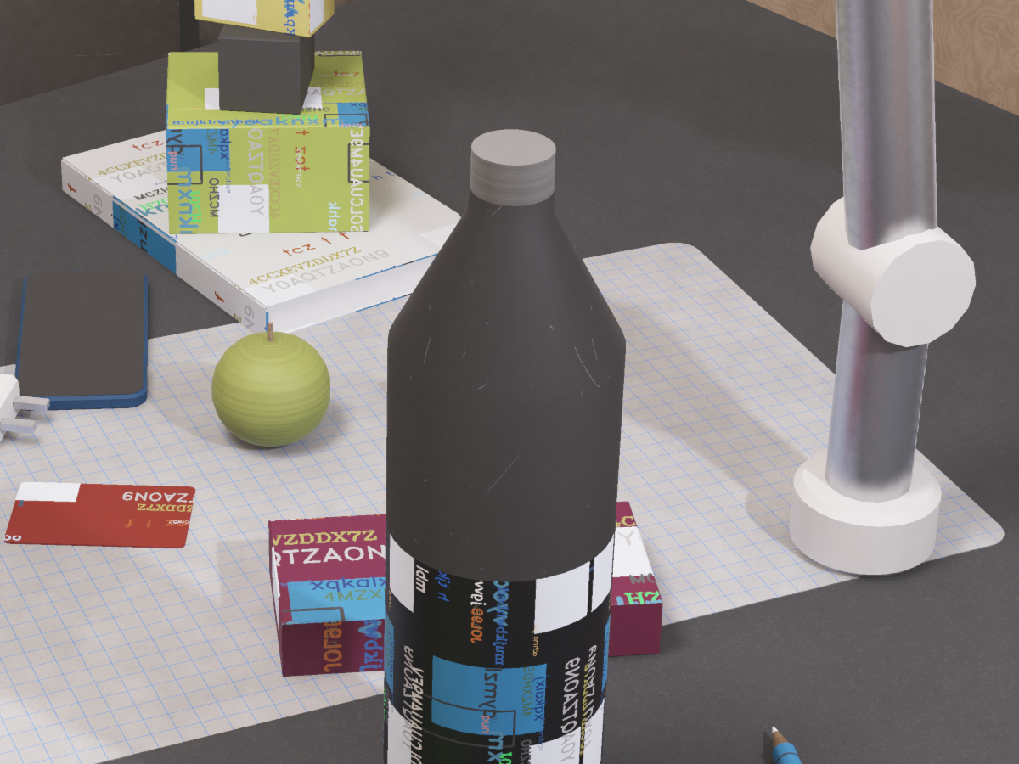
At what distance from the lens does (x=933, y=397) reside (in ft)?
4.78

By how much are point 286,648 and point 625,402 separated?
0.970ft

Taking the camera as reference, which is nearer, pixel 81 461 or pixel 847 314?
pixel 847 314

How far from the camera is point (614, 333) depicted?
100.9 cm

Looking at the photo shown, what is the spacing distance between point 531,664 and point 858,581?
30.8 cm

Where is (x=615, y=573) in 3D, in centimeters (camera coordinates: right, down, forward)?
(4.8, 8.7, 125.0)

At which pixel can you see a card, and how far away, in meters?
(101,515), 1.331 meters

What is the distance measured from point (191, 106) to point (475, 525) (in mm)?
591

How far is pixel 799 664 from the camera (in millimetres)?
1245

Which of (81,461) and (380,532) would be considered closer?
(380,532)

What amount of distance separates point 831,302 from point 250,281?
324 mm

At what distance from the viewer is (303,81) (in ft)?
5.04

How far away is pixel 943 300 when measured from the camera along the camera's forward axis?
124.2 centimetres

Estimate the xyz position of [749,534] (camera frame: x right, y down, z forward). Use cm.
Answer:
(11.6, 7.4, 133.5)

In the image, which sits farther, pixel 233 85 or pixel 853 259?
pixel 233 85

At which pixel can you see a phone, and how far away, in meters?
[84, 339], 1.465 meters

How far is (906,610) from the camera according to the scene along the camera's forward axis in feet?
4.21

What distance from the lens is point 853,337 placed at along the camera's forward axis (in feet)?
4.14

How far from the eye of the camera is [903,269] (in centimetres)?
122.4
